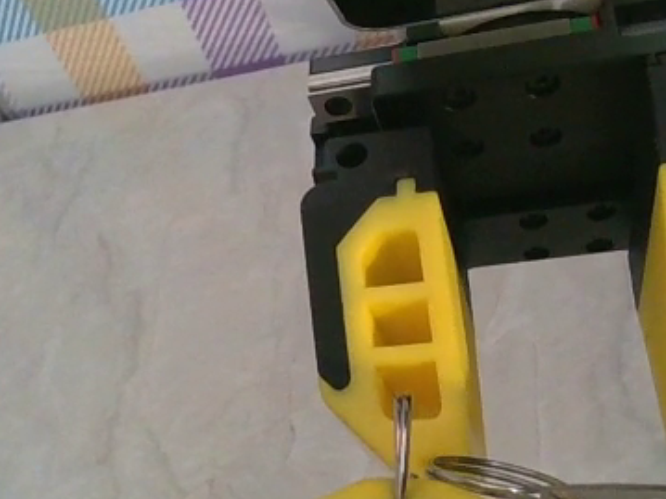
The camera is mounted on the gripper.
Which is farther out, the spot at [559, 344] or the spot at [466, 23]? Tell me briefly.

The spot at [559, 344] is the more distant one.

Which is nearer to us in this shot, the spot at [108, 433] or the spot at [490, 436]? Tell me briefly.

the spot at [490, 436]

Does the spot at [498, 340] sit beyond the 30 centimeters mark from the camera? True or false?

true

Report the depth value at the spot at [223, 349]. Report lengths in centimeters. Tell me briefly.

Its depth is about 49.9 centimeters.

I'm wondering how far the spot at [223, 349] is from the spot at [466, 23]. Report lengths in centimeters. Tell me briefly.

I'd say 38.0 centimeters.

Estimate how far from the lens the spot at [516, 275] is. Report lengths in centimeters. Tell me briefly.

Looks like 46.0 centimeters.

